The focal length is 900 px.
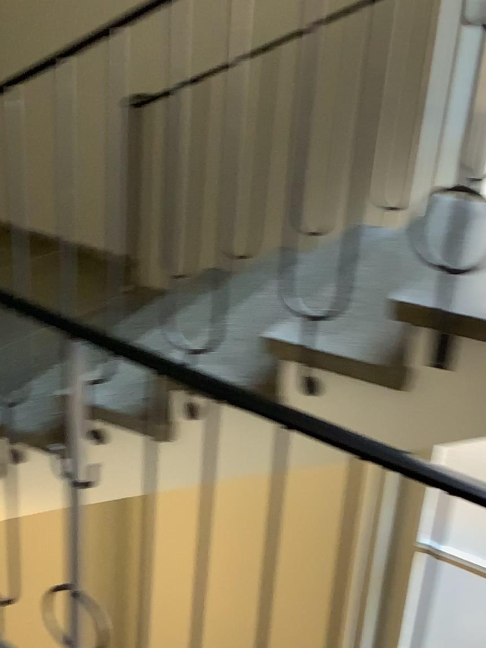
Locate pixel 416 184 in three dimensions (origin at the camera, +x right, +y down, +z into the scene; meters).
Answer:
(0.72, -0.58, 3.77)

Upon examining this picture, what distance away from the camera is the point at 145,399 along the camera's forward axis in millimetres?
2465

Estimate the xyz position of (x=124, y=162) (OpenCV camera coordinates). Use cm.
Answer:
(-60, -82, 460)

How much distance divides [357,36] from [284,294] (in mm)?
1504

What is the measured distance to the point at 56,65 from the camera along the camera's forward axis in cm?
465

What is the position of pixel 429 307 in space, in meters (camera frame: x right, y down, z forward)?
(0.40, -0.04, 1.96)

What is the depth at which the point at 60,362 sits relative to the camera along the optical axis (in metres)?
3.00

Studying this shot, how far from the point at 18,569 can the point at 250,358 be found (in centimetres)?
85

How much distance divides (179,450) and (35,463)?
52cm

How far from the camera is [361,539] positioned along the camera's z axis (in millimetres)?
4494

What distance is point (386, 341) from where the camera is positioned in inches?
83.3

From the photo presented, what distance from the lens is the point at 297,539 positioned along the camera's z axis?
4.52 meters

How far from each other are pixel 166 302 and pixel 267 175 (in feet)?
3.36

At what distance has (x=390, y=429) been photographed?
211cm

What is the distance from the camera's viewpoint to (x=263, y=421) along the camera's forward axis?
2.27 meters

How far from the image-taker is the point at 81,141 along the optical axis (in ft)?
15.4

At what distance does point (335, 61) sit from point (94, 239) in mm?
1617
